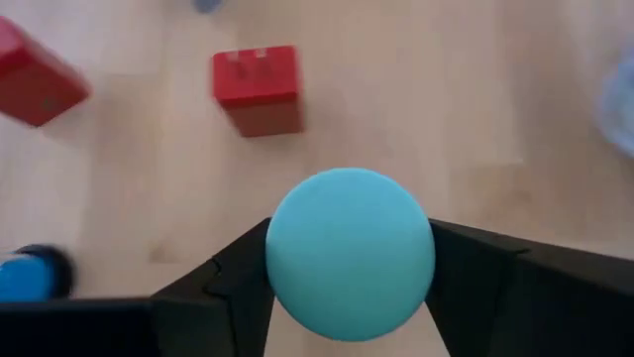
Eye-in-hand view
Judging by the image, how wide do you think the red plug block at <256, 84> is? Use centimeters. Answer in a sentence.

Width-wise, the red plug block at <256, 84> comes in at 4.3 centimeters.

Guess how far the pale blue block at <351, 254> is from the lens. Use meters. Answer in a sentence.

The pale blue block at <351, 254> sits 0.082 meters from the camera.

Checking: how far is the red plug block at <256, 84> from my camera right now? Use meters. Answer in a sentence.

The distance from the camera to the red plug block at <256, 84> is 0.161 meters.

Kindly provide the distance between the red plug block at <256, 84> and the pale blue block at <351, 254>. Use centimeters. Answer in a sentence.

Measured point to point, the red plug block at <256, 84> and the pale blue block at <351, 254> are 11.0 centimeters apart.

